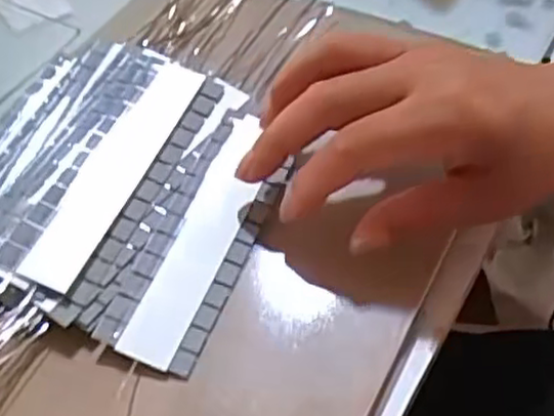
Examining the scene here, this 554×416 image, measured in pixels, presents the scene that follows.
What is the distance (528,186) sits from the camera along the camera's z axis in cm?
27.5

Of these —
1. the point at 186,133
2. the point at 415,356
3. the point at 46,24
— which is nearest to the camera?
the point at 415,356

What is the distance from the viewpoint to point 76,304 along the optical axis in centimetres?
28.6

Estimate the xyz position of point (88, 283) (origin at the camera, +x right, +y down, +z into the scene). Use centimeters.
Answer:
(-7.5, 3.0, 29.1)

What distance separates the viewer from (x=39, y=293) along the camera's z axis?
28.4 cm

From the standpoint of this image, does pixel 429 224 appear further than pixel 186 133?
No

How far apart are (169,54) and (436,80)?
0.475 ft

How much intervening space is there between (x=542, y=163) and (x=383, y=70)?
0.230 feet

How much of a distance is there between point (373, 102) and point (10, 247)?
6.04 inches

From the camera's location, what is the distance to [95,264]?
29.4 cm

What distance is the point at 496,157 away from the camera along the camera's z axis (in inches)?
10.51

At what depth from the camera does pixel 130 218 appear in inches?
12.10

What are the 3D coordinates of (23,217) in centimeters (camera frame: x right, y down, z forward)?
(-10.3, 0.4, 29.7)

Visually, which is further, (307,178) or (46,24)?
(46,24)

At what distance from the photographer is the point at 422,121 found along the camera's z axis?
0.853 feet

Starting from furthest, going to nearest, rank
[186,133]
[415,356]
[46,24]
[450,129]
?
[46,24], [186,133], [415,356], [450,129]

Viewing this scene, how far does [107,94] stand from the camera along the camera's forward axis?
13.35 inches

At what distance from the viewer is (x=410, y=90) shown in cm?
27.1

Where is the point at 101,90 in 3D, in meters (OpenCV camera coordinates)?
(-0.082, -0.055, 0.340)

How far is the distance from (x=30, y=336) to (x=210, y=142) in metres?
0.11

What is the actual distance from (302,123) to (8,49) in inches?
8.25

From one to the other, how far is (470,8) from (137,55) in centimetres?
18.4

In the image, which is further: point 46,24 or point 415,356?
point 46,24
